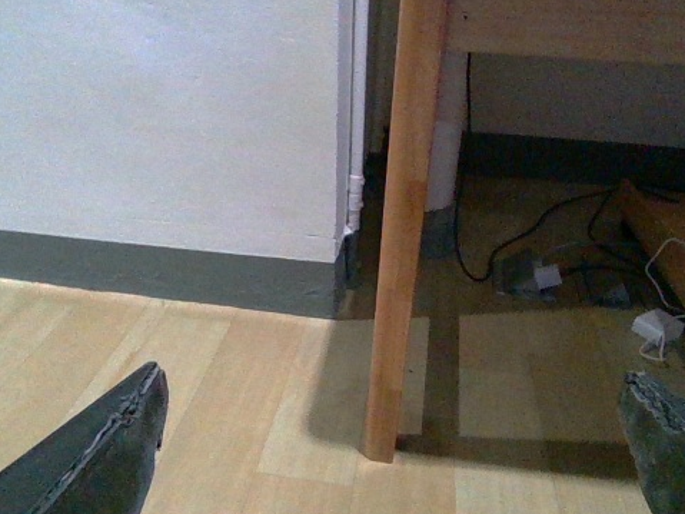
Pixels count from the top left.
Between the spot at (x=362, y=325) and the white wall at (x=113, y=75), which is further from where the shot was taken? Reply in plain English. The spot at (x=362, y=325) is the more distant one.
Tell me the distance from the viewpoint to the spot at (x=336, y=441). Reply in plain English. Somewhere near 75.0 cm.
Please report the distance between the lens and the spot at (x=649, y=229). Reply in plain English. Close to 108.4 cm.
Estimate the real-world distance between the white wall at (x=113, y=75) and the spot at (x=654, y=501). Reply in plain English. ~83.0 cm
Range to the spot at (x=295, y=129)? Reply in plain English. Maybe 78.6 cm.
How far is the spot at (x=674, y=334) from me, looking through this camera? Reply in plain English. I'd estimate 94.1 cm.
How distant is the spot at (x=336, y=441) from the spot at (x=362, y=325)? Reply in plain English. The distance is about 24.4 cm.
Find the distance between the spot at (x=19, y=476) and the camera. Reply in plain English. Around 7.1 cm.
